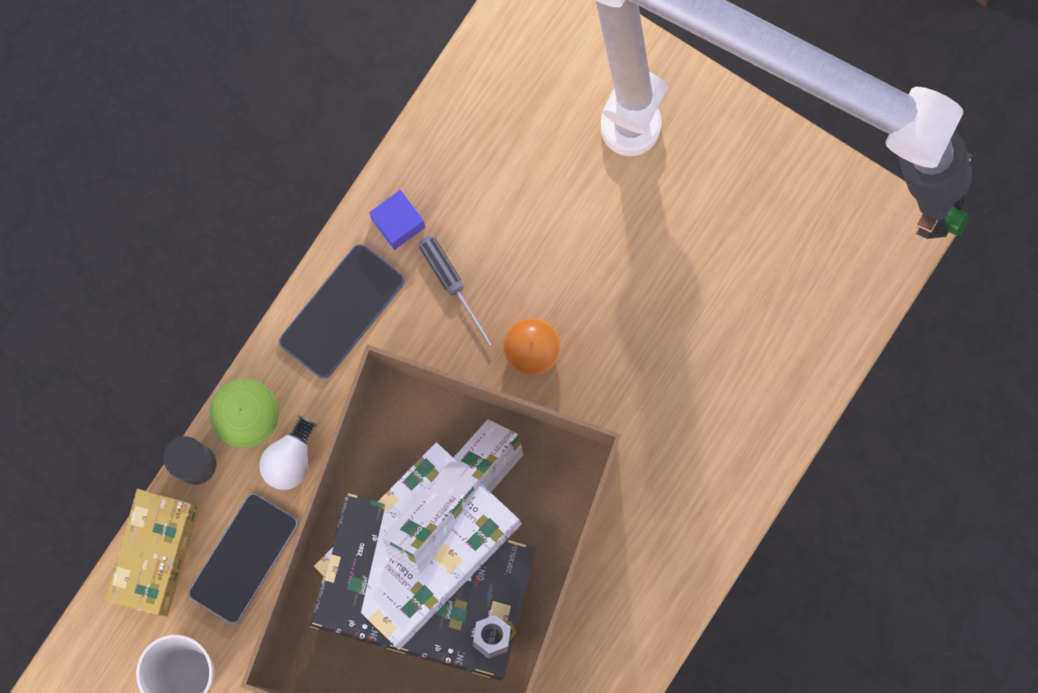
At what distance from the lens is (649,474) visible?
2690 millimetres

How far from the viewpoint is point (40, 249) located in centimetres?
337.7

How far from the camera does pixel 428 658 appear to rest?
8.506 ft

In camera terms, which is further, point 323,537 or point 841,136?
point 841,136

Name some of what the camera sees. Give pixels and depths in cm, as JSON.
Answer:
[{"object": "screwdriver", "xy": [446, 274], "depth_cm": 270.3}, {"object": "cup", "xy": [174, 667], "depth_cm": 266.0}]

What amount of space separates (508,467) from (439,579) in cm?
15.8

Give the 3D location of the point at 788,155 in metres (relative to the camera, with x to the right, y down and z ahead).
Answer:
(0.317, -0.224, 2.740)

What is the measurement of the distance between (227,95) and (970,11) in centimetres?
109.3

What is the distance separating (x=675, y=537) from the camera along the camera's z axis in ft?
8.794

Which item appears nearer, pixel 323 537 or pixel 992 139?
pixel 323 537

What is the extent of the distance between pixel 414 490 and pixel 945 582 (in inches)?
39.79

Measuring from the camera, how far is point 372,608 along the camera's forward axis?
2.578 metres

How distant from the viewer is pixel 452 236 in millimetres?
2730

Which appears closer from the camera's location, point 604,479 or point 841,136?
point 604,479

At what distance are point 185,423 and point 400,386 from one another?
2.381 ft

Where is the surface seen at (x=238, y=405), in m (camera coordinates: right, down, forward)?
(-0.317, 0.066, 2.631)

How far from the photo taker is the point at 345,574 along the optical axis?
2.585 meters

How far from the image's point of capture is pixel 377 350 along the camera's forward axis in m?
2.591
